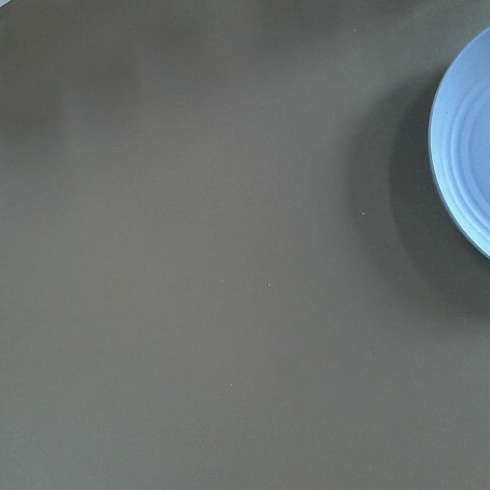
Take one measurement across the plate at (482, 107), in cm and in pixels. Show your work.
Real span ~ 17.1 cm
Edge pixels: (480, 34), (480, 250)
Span in the image = 250 - 34 = 216 px
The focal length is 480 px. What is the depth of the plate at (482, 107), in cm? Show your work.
Depth = focal length * real span / span in the image = 480 * 17.1 / 216 = 38.0 cm
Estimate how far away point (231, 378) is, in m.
0.38
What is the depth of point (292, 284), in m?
0.39
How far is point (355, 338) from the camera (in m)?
0.38
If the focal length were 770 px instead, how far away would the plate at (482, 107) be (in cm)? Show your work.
Depth = focal length * real span / span in the image = 770 * 17.1 / 216 = 61.0 cm
